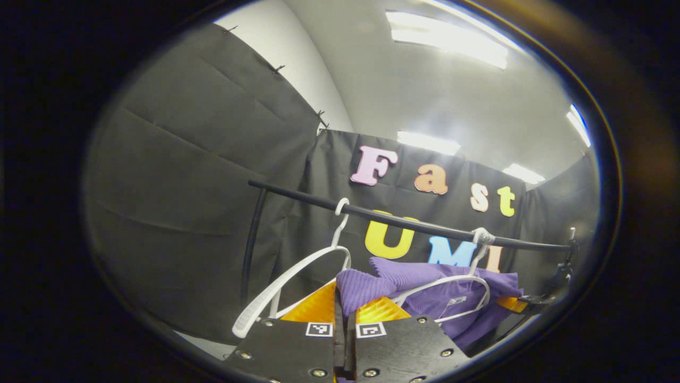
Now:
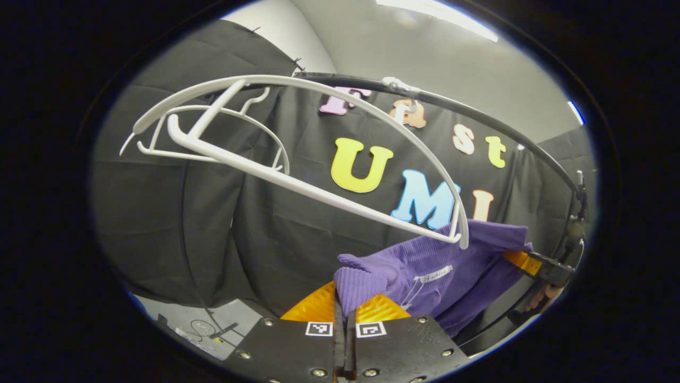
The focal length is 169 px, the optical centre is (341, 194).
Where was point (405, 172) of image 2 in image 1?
[431, 239]
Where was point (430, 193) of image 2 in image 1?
[452, 253]
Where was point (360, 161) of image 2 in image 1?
[391, 231]
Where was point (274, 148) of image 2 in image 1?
[310, 218]
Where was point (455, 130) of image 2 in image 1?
[472, 190]
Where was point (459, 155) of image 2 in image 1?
[476, 213]
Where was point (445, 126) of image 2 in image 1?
[464, 185]
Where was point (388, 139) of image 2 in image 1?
[414, 208]
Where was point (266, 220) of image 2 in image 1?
[305, 287]
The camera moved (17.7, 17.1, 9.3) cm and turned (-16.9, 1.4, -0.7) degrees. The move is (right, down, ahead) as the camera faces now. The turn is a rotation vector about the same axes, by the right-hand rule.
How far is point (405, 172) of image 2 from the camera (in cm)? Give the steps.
In image 1: (431, 239)
Lens distortion: too large to triangulate
Depth by eye ≈ 85.2 cm
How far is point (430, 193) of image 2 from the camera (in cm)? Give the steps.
In image 1: (452, 253)
Lens distortion: too large to triangulate
Depth by eye ≈ 82.7 cm
